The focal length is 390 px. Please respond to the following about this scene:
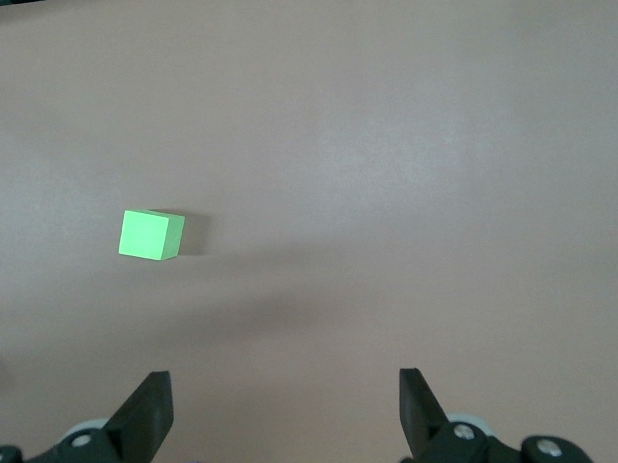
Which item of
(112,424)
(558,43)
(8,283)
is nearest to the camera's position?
(112,424)

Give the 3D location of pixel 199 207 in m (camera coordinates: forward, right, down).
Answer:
(0.568, -0.160, -0.035)

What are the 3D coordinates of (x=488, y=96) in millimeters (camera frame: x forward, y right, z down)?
(536, 251, -189)

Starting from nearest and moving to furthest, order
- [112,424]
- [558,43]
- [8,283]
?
[112,424], [558,43], [8,283]

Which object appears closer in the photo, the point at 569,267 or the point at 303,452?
the point at 569,267

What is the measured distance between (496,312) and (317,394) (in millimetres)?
291

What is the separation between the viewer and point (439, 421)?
4.43 inches

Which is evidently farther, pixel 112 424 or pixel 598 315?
pixel 598 315

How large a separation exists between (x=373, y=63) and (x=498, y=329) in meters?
0.423

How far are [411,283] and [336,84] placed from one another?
0.304m

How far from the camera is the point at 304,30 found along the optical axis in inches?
21.33

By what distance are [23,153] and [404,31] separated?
0.583m

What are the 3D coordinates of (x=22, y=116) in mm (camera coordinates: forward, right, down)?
(572, -424, -170)

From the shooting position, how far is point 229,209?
567mm

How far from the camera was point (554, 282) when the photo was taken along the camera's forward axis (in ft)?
1.803

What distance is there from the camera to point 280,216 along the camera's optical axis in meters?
0.564

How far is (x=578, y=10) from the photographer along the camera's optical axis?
20.50 inches

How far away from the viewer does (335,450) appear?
0.585 m

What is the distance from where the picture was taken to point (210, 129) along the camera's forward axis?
0.560 meters

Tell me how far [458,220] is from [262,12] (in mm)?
405

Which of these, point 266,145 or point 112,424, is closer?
point 112,424

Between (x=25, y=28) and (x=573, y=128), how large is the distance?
795 millimetres

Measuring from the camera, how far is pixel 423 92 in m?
0.540
